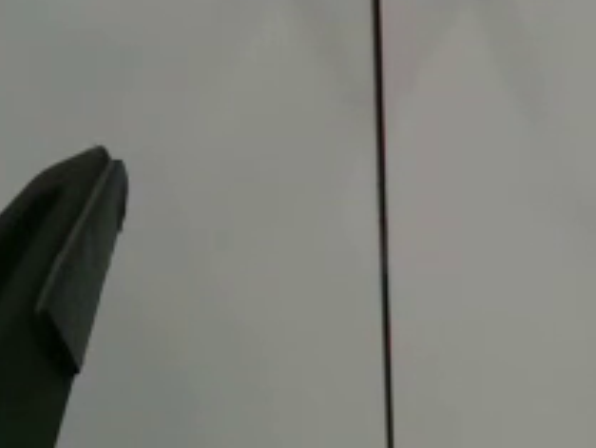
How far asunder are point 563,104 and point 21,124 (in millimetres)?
262

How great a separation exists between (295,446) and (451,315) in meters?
0.16

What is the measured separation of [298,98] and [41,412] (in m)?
0.34

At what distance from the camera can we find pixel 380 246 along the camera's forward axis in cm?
48.3

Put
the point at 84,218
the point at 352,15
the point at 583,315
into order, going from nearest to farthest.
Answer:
the point at 84,218 < the point at 352,15 < the point at 583,315

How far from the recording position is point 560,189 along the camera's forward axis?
0.43 meters

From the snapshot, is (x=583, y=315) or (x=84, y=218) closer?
(x=84, y=218)

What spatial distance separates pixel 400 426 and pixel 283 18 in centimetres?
27.9

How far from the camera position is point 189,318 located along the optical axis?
54.2cm

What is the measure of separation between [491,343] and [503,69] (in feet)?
0.57

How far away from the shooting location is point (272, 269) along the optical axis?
50.5cm

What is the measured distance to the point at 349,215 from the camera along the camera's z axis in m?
0.47

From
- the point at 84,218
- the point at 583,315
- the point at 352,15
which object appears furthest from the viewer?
the point at 583,315

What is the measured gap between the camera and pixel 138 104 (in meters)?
0.45

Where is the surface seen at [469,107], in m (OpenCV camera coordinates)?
(0.078, -0.053, 0.414)

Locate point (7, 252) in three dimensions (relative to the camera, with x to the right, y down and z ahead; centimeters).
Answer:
(-3.1, 0.3, 10.6)

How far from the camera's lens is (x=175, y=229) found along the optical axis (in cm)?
50.0

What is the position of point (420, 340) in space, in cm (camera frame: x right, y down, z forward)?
(7.0, 6.6, 51.9)

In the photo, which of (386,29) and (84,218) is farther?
(386,29)

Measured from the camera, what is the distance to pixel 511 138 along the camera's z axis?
42.1 centimetres

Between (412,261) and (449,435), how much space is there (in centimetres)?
14.3

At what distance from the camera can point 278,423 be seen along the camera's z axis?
0.59m
